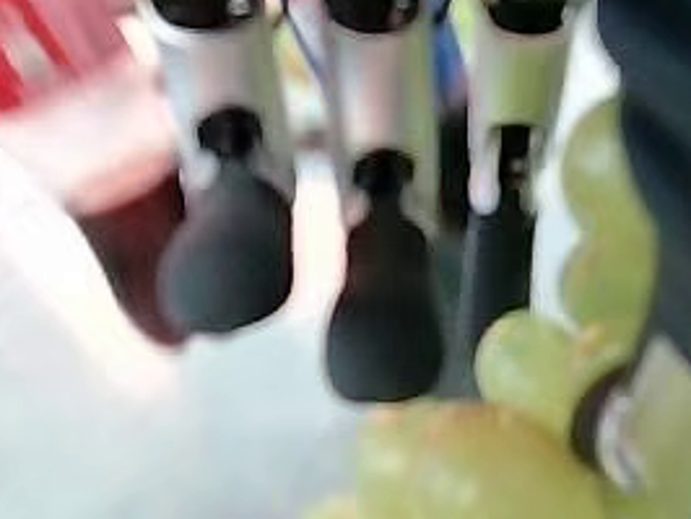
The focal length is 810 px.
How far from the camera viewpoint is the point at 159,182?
0.319 meters

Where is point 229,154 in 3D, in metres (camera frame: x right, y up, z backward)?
(-0.017, 0.016, -0.131)

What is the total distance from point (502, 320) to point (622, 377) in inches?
1.57

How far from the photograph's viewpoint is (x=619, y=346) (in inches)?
4.77

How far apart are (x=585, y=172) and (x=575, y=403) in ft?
0.128

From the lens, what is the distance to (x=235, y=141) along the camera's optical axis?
130 mm

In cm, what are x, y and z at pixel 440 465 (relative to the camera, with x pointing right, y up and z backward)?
(1.4, -3.0, -11.2)

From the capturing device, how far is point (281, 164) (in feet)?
0.447

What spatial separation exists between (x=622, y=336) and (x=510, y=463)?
3.0cm

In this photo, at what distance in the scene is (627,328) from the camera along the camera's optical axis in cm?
12.4

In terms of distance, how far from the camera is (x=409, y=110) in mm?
135

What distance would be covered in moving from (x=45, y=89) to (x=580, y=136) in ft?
0.742

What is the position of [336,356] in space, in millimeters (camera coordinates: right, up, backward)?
(-1, -15, -120)

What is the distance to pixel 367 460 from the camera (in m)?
0.124

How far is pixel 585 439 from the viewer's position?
0.351 feet

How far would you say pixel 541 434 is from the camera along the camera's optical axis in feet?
0.375
